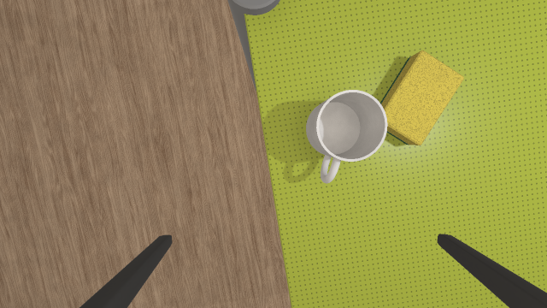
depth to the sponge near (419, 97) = 12.9 inches
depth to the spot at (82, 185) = 41.1 inches
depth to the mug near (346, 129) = 14.1 inches
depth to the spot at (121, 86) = 39.9 inches
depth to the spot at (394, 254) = 14.8 inches
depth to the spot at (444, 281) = 15.0 inches
